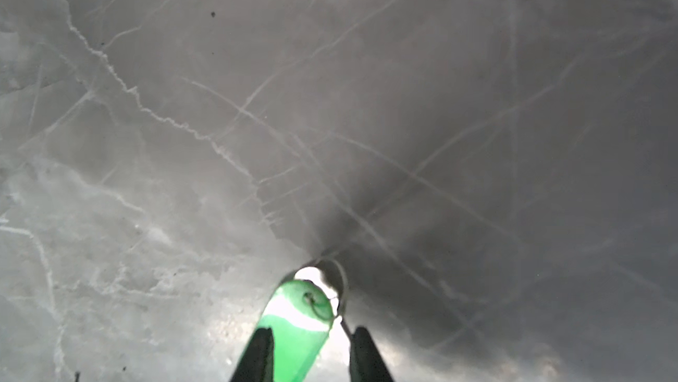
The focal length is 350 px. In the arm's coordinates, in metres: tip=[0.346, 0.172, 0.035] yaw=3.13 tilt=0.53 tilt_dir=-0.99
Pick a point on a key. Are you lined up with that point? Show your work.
Key: at (295, 341)
Where the gripper would land: (321, 313)
Gap right in the picture ≈ -0.008 m
Gap up in the picture ≈ -0.008 m
Picture right, in the arm's axes = (cos(yaw), sin(yaw)) = (cos(3.13), sin(3.13)) = (-1.000, 0.012)
Picture up, in the arm's axes = (-sin(yaw), cos(yaw)) = (-0.012, -1.000)
Move = gap right × picture right + gap up × picture up = -0.008 × (-1.000, 0.012) + (-0.008) × (-0.012, -1.000) = (0.008, 0.008) m
New position = tip + move = (0.346, 0.172) + (0.008, 0.008) = (0.354, 0.180) m
Distance to move = √(0.008² + 0.008²) = 0.011 m
Lined up (within 0.02 m)? 0.011 < 0.02, so yes
